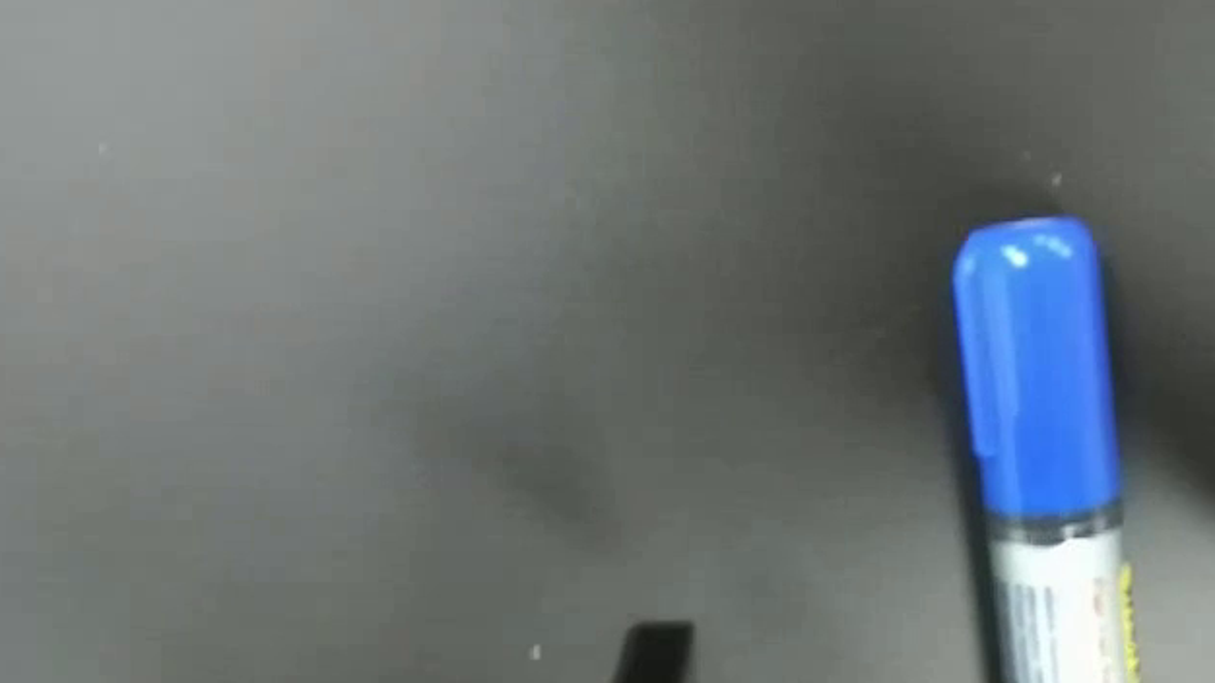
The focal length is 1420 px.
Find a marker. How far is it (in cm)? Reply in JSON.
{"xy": [1023, 274], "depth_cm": 17.5}
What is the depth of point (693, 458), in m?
0.195
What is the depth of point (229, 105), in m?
0.182
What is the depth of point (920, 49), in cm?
18.2
